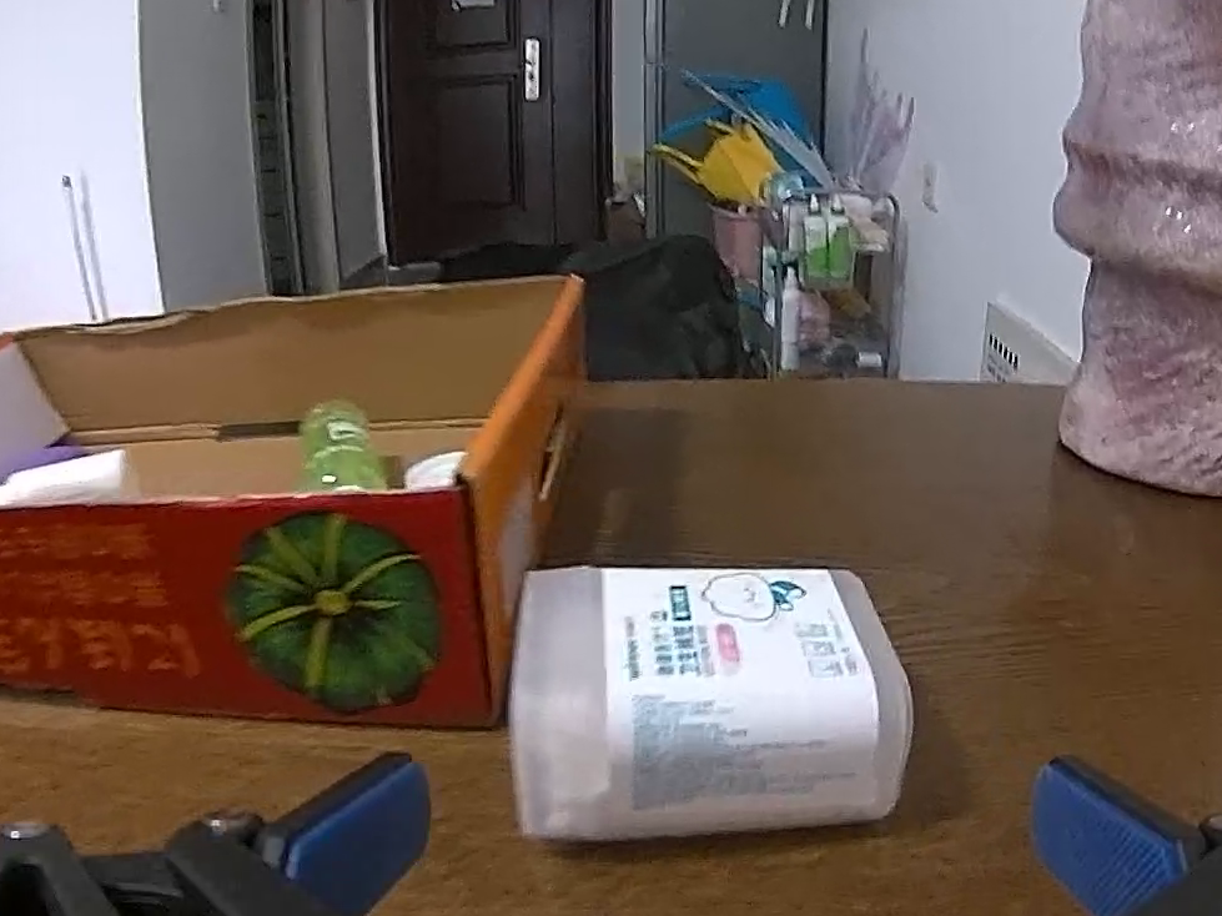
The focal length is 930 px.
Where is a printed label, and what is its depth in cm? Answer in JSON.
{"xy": [713, 705], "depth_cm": 18.3}
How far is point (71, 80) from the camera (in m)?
1.895
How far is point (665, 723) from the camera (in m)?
0.181
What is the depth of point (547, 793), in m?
0.185
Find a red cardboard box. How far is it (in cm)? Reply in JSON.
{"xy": [107, 605], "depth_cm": 20.9}
